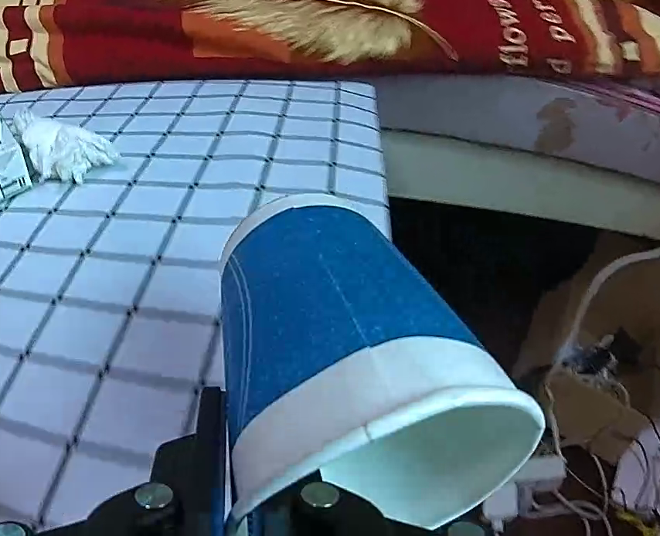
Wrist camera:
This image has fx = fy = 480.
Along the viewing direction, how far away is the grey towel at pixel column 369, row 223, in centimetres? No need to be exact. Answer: no grey towel in view
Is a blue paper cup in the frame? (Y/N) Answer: Y
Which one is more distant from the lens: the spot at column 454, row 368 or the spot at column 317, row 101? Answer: the spot at column 317, row 101
